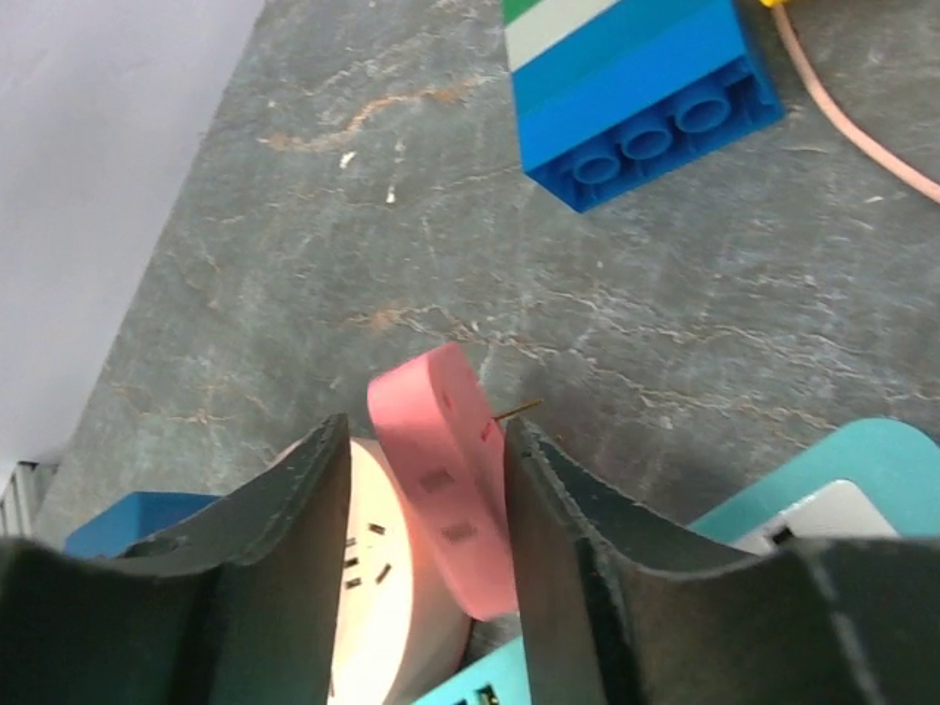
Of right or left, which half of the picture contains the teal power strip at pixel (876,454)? right
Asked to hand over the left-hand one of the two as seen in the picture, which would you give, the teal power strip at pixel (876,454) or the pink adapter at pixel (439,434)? the pink adapter
